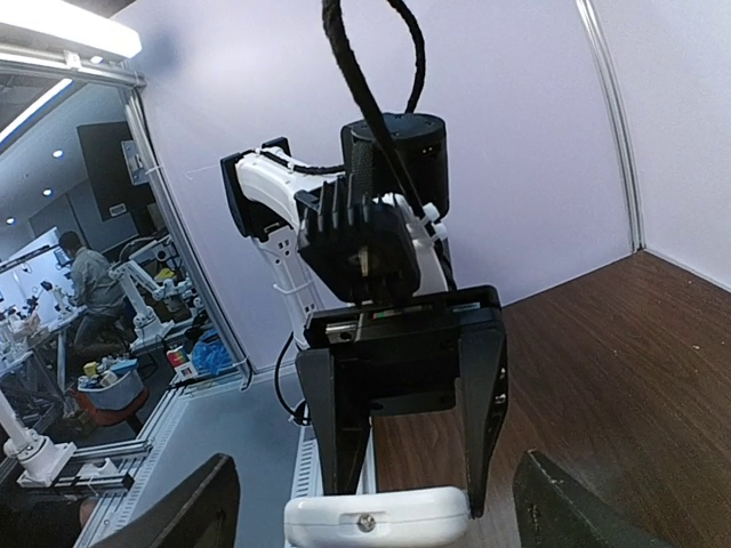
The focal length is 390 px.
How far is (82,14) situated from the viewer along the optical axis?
0.388 meters

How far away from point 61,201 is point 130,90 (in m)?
3.439

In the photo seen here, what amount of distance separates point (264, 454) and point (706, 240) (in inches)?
36.89

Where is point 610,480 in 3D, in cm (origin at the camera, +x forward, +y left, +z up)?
(34.3, -27.6, -24.0)

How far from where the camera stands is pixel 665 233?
2.337 feet

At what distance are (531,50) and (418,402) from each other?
79.7 cm

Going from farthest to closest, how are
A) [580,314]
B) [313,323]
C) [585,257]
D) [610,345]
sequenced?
[585,257] > [580,314] > [610,345] > [313,323]

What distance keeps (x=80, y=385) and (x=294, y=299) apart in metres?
1.750

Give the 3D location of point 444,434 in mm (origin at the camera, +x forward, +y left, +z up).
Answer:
(524, -108, -237)

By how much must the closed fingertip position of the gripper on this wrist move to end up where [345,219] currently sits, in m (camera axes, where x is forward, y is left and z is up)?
(0.031, 0.010, 0.071)

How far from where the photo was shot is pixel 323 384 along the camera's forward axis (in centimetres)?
16.6

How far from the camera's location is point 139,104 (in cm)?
67.7

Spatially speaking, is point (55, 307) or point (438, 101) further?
point (55, 307)

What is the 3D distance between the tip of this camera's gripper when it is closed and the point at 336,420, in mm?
67

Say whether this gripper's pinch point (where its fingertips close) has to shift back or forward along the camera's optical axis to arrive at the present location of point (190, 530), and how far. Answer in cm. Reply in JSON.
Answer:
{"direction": "back", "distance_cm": 3.0}

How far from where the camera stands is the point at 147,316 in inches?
50.50

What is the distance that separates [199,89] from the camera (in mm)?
679

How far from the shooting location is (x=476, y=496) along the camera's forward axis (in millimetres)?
126

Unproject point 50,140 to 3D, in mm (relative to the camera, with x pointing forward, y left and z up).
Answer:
(2716, 3106, 1268)

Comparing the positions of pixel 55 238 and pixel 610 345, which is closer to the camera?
pixel 610 345

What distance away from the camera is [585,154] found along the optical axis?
76.9 cm

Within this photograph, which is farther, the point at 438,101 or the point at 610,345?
the point at 438,101

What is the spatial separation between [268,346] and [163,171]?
45.8 cm

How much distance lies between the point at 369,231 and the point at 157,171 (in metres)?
0.772

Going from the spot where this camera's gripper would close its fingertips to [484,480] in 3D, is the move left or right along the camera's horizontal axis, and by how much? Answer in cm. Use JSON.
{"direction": "right", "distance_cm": 4.3}

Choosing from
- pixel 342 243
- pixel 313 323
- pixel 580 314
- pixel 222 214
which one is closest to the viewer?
pixel 342 243

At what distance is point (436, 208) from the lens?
8.82 inches
